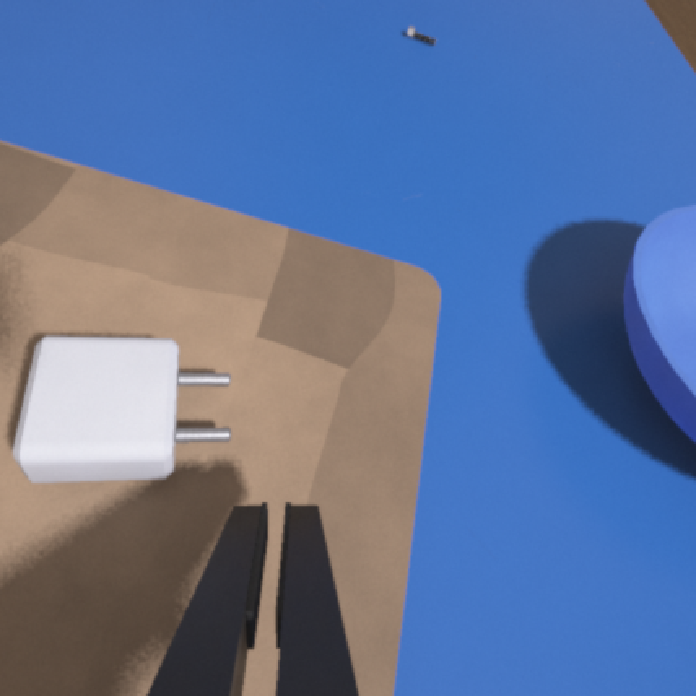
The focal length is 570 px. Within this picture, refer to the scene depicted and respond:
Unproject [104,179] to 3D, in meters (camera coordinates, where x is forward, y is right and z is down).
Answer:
(0.233, -0.102, -0.070)

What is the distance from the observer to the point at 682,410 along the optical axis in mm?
198

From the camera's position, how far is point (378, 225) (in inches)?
10.18

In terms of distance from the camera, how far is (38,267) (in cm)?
20.3

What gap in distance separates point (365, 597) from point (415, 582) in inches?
0.70

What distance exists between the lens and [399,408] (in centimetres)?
20.5

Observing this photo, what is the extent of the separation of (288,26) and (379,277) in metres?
0.20

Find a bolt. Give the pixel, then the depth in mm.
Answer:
(420, 36), 357 mm

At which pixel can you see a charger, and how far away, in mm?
(106, 410), 158 mm

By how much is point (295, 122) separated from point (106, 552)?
218 mm

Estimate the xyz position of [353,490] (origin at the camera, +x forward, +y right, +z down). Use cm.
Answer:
(18.5, 0.2, 4.5)

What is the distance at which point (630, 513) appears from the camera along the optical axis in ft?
0.68

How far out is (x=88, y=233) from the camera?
216 millimetres

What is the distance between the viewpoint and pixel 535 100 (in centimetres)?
35.2

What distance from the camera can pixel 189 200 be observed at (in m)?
0.24
